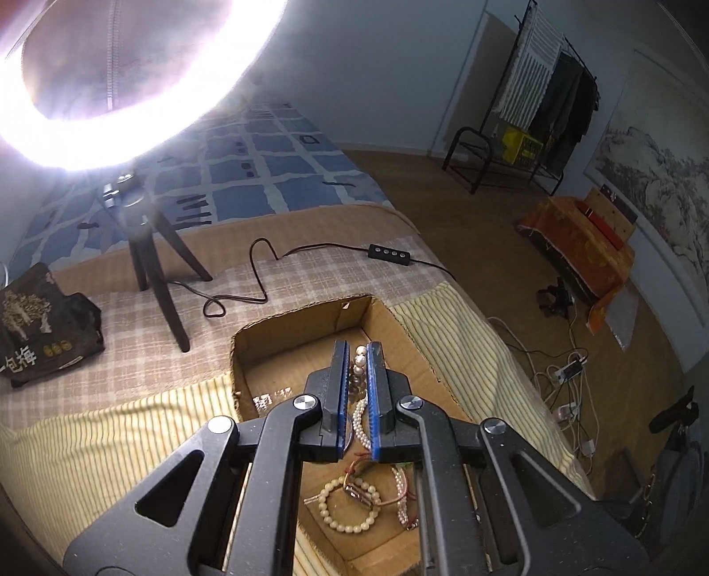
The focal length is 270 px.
Given the surface at (x=529, y=371) and the surface at (x=447, y=93), return the one closer to the camera.

the surface at (x=529, y=371)

distance from camera to the surface at (x=360, y=121)?

~153.9 centimeters

What distance is there between the surface at (x=529, y=371) and the surface at (x=360, y=121)?

~163.4 centimeters

Of the two, the surface at (x=318, y=342) and the surface at (x=518, y=209), which one is farther back?

the surface at (x=518, y=209)

